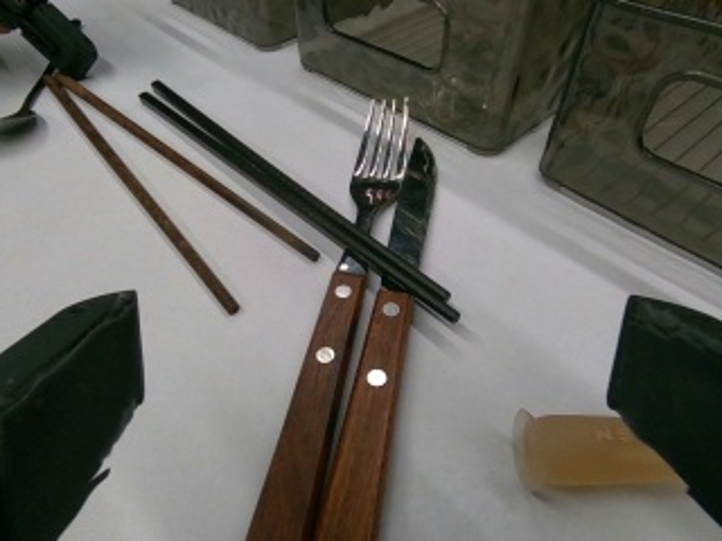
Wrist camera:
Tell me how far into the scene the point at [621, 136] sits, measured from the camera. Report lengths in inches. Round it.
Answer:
7 inches
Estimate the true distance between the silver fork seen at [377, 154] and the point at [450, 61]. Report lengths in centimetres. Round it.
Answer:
5 centimetres
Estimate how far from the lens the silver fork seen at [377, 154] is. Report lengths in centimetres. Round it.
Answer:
24 centimetres
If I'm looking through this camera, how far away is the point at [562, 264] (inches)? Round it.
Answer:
8 inches
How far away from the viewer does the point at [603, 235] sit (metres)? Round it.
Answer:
0.20 metres
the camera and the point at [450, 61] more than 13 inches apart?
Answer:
no
